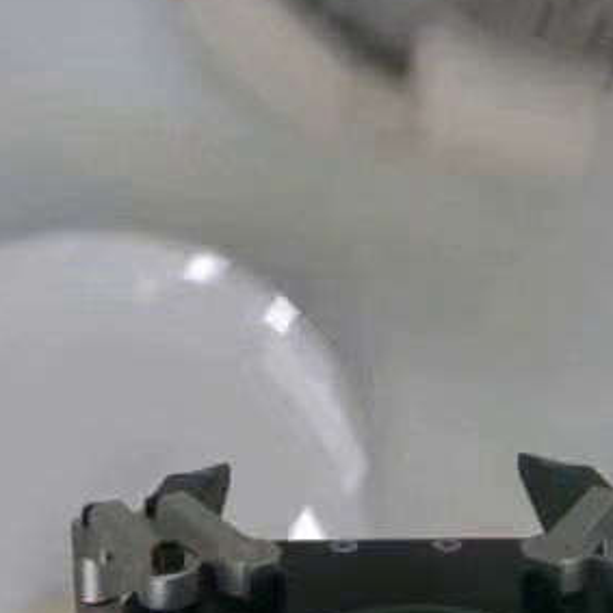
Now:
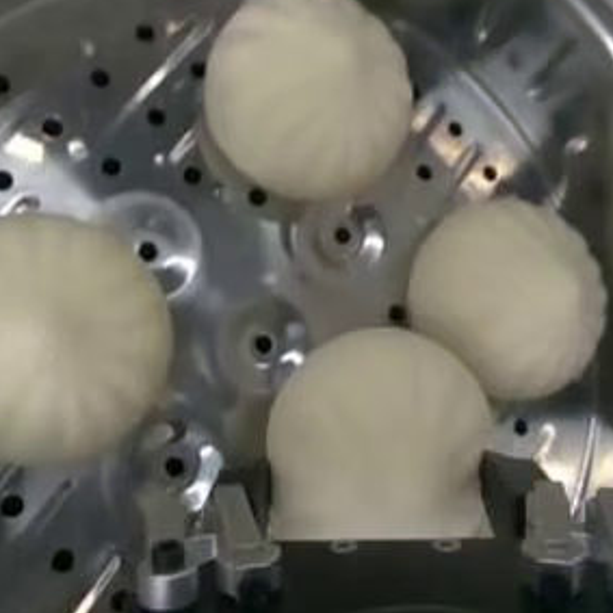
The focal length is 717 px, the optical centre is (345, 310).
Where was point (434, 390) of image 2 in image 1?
out of view
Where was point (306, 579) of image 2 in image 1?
on the gripper
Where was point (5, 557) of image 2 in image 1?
out of view
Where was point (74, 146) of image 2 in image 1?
out of view
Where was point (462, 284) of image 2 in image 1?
out of view
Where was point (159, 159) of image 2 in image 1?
out of view
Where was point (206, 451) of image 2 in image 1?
out of view
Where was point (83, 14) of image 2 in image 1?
out of view
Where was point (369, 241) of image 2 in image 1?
out of view
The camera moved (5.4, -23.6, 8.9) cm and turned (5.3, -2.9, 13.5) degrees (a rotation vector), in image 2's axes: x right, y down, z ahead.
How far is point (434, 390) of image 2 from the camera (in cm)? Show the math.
In image 1: out of view, so can't triangulate
Estimated depth ≈ 23.1 cm
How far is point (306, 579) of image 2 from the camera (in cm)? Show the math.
In image 1: it moves with the camera, so can't triangulate
Estimated depth ≈ 15.4 cm
